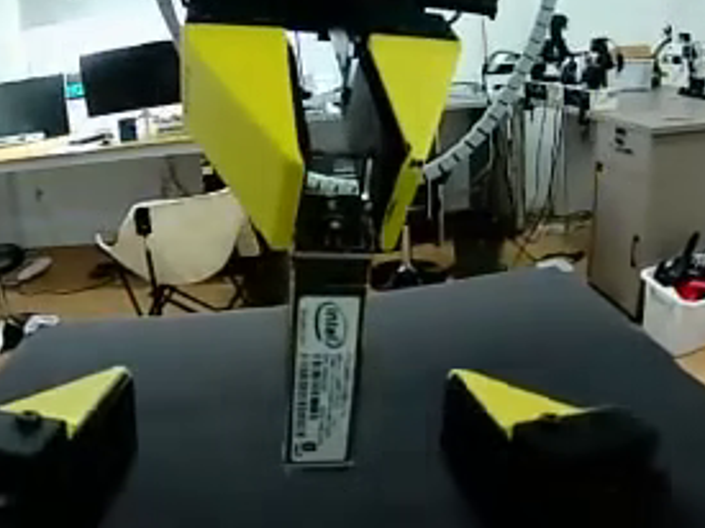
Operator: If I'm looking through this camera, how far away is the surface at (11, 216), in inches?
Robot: Its depth is about 113.5 in.
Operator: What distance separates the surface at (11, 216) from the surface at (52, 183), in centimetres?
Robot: Best guess: 39.2 cm.
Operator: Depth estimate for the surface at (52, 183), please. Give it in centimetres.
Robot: Depth: 284.5 cm.
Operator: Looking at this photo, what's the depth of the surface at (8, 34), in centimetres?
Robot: The surface at (8, 34) sits about 246.4 cm away.
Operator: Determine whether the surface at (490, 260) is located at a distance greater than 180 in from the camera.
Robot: nope
